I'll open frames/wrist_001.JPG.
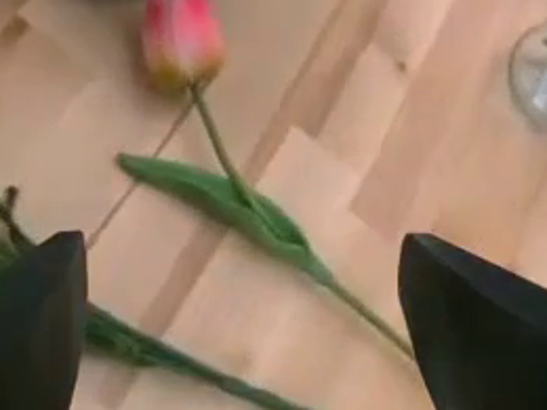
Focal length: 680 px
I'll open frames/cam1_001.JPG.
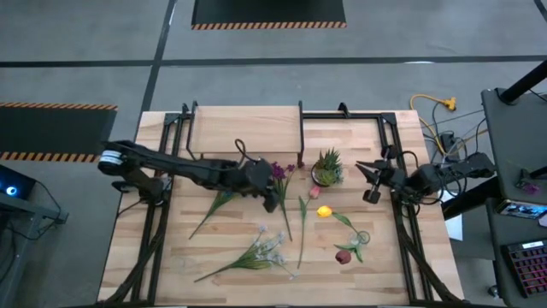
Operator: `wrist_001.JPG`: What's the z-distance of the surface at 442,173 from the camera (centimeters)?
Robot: 36.8 cm.
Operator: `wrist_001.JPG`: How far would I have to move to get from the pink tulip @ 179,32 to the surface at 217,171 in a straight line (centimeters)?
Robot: 6.5 cm.
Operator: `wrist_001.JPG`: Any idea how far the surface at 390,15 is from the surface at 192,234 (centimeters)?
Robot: 17.6 cm.
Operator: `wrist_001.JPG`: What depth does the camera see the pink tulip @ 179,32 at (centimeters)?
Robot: 28.9 cm.
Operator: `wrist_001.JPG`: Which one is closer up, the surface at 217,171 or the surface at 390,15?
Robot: The surface at 217,171.
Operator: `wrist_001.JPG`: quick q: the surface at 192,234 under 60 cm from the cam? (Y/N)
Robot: Y.
